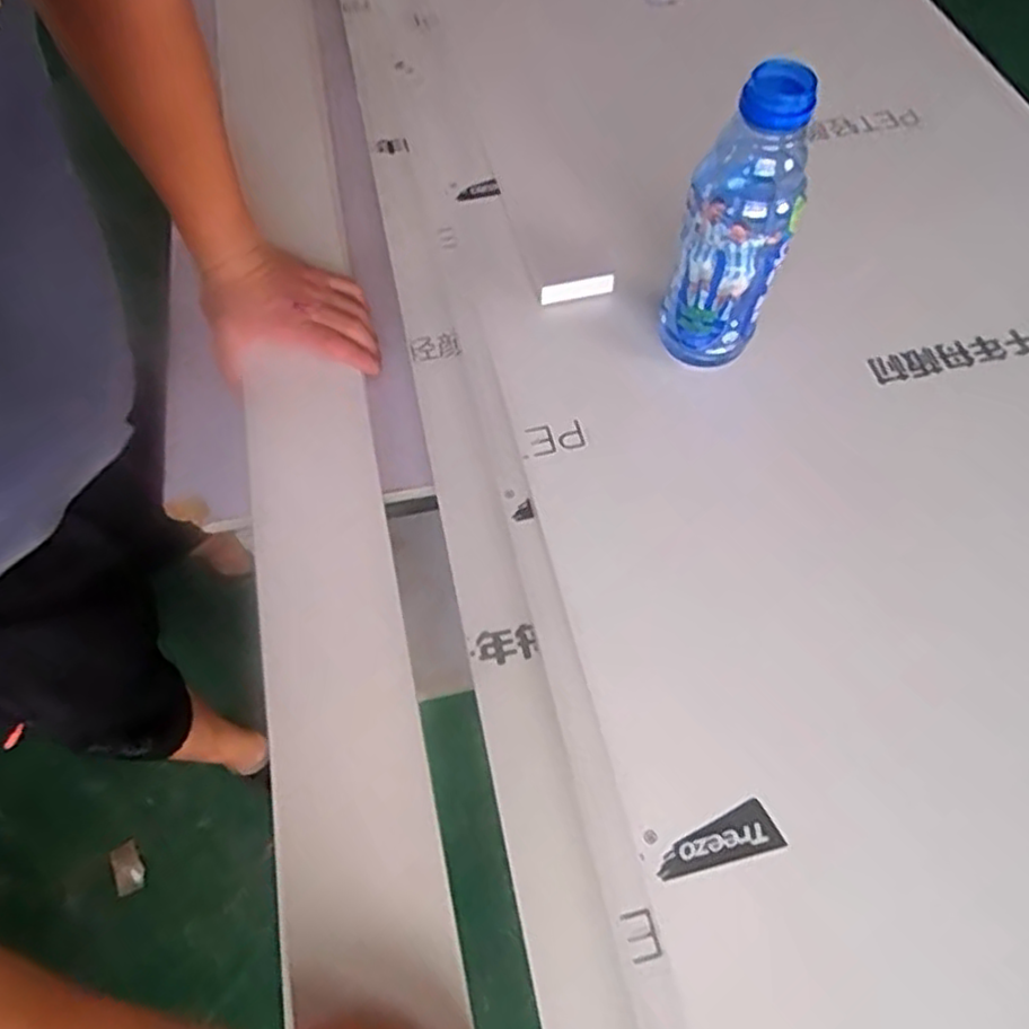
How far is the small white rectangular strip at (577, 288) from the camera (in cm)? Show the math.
Edges: (540, 296), (614, 282)
Physical size ~ 6.1 cm
Size in pixels = sqrt((614 - 540)**2 + (296 - 282)**2) = 75 px
Focal length ~ 750 px
Depth = focal length * physical size / size in pixels = 750 * 6.1 / 75 = 61.0 cm
